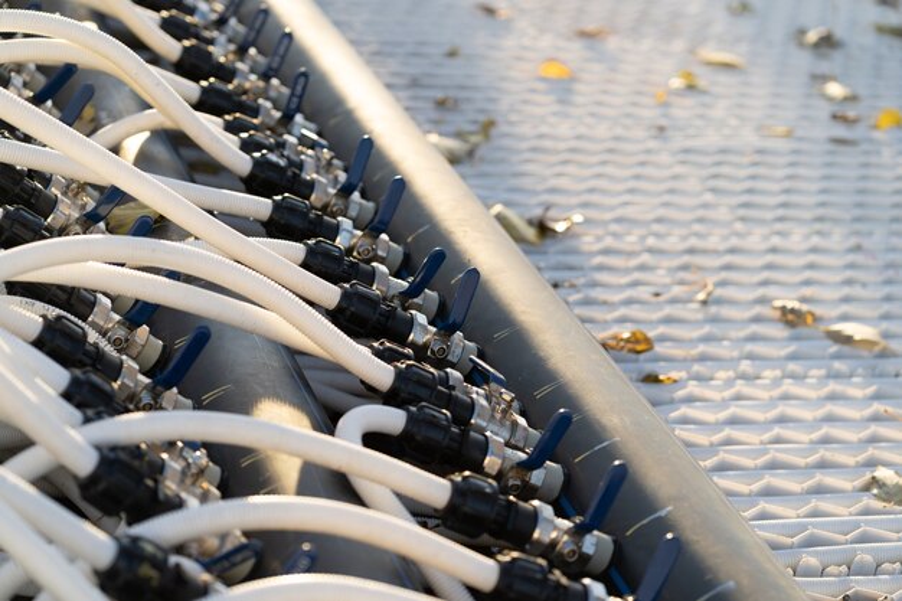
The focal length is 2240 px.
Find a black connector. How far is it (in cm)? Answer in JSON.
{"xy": [127, 484], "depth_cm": 213.6}
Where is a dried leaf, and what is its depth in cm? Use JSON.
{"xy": [856, 336], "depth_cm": 332.4}
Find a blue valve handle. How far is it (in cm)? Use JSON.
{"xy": [604, 497], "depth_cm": 234.1}
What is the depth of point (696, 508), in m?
2.36
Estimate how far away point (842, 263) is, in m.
3.62
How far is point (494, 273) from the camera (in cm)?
279.7
